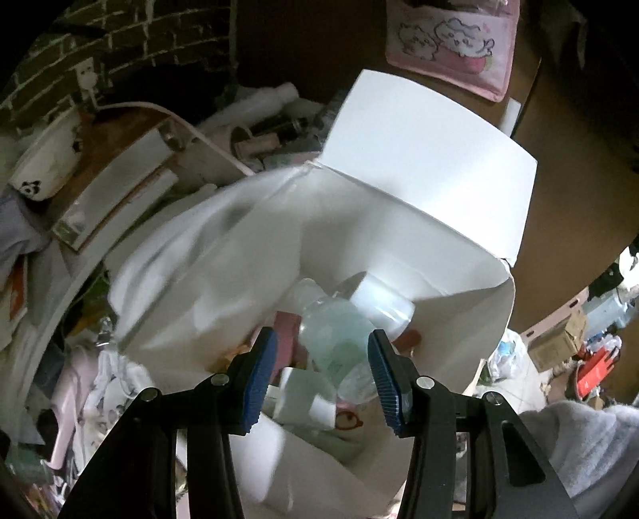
Depth difference? the surface at (x=300, y=357) vs. the surface at (x=352, y=393).
Answer: 4.1 centimetres.
Depth to the box near (x=439, y=184), please.
Answer: 12.0 centimetres.
From the camera, how far is the surface at (x=256, y=170)?
Answer: 27.5 centimetres.
Estimate depth: the small white carton near (x=304, y=395).
Answer: 15.1 centimetres.
